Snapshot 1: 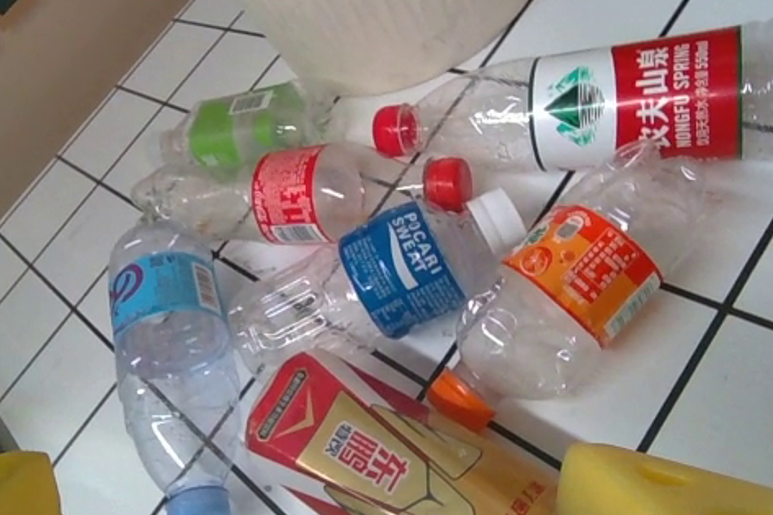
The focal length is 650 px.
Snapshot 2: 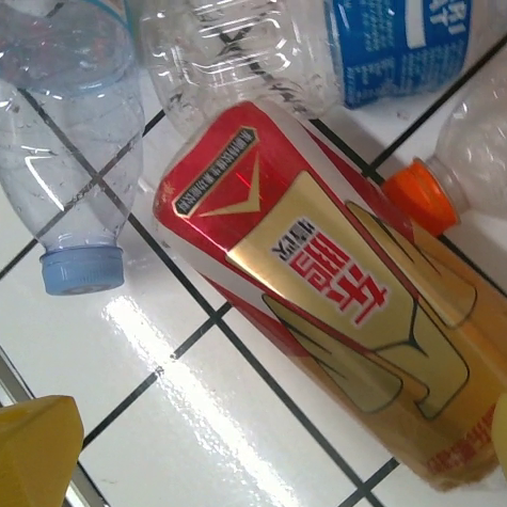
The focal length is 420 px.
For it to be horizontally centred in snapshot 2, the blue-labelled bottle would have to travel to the left.
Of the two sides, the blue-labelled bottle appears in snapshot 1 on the left.
